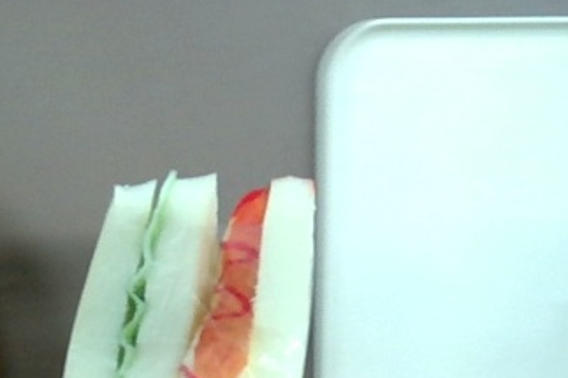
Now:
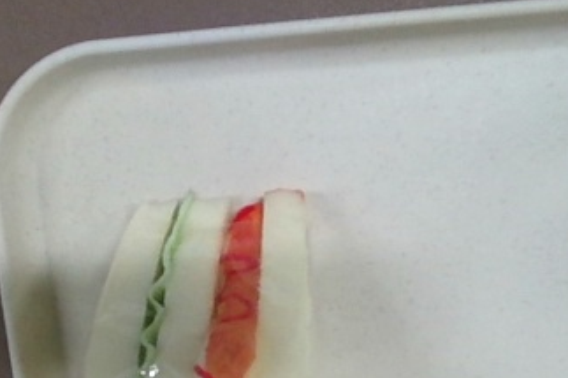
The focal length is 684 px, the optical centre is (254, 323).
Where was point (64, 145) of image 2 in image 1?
[351, 60]
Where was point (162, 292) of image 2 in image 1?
moved
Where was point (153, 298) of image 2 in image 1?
moved
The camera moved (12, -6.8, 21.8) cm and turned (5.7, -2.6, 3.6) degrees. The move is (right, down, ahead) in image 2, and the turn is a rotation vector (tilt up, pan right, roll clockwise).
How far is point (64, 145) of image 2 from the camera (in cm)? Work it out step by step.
In image 1: (351, 60)
Lens distortion: small
With the camera's turn undone = (351, 60) rotated by (-5.7, 2.6, -3.6) degrees = (365, 128)
Disparity in x = 365 − 64 = 301 px
Pixels from centre = 365 − 254 = 111 px
Depth = (focal length × move right − pixels from centre × move ahead) ÷ disparity = (684 × 12 − 111 × 21.8) ÷ 301 = (8208 − 2419.8) ÷ 301 = 5788.2 ÷ 301 = 19.2 cm
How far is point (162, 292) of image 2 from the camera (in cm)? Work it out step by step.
In image 1: it moved, so can't triangulate
Depth ≈ 16.6 cm
